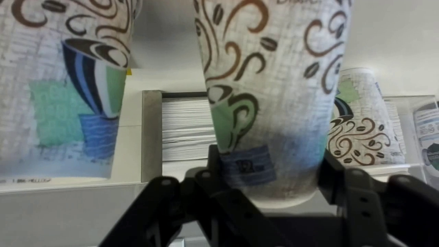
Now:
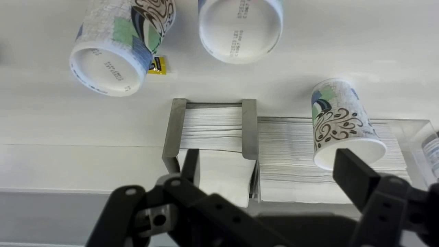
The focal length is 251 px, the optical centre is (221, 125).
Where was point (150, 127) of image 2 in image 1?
hidden
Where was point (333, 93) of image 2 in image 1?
[356, 92]
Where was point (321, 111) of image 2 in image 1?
[338, 116]
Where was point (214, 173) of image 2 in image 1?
hidden
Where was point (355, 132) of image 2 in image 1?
[382, 156]
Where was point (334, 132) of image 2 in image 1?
[356, 153]
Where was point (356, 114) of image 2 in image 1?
[383, 126]
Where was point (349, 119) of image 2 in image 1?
[375, 136]
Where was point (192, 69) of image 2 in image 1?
[169, 64]
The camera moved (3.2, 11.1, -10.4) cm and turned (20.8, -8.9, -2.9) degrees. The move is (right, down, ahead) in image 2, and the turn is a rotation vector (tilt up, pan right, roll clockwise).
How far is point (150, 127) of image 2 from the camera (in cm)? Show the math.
Match in image 1: hidden, so can't triangulate
Depth by eye: about 49.7 cm
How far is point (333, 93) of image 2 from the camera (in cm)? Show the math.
Match in image 1: (356, 92)
Lens distortion: small
Without the rotation = (356, 92) rotated by (-20.8, 8.9, 2.9) degrees = (415, 195)
Disparity in y = 195 - 93 = 102 px
Pixels from centre = 195 - 125 = 70 px
Depth = (focal length * move down - pixels from centre * move ahead) / disparity = (251 * 11.1 - 70 * (-10.4)) / 102 = (2786.1 - (-728)) / 102 = 3514.1 / 102 = 34.5 cm
